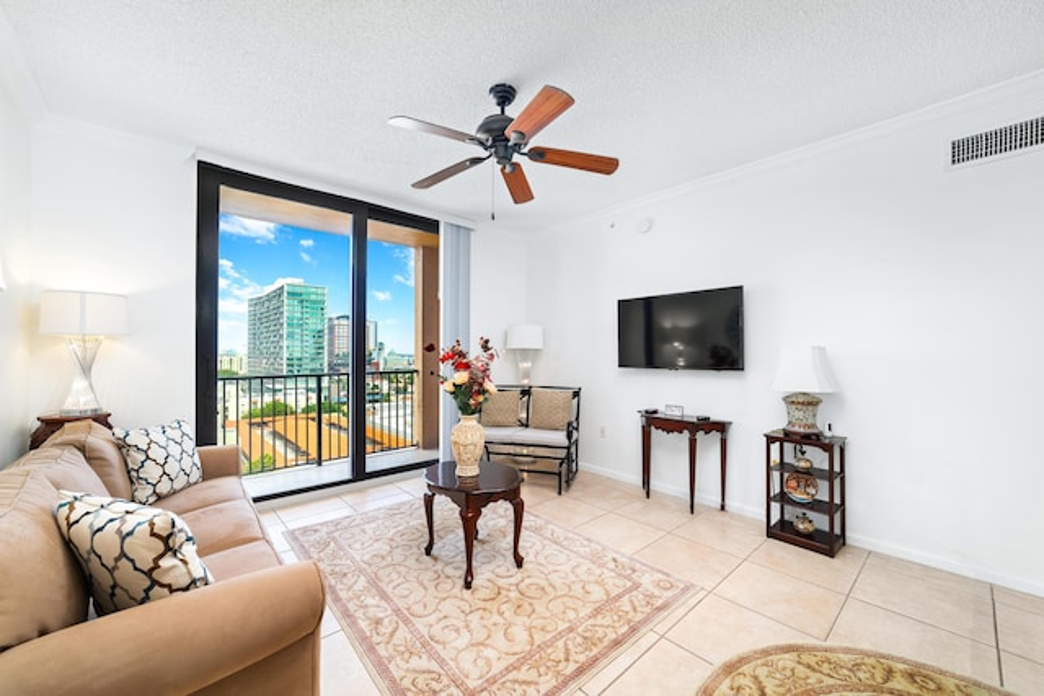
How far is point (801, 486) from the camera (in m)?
2.84
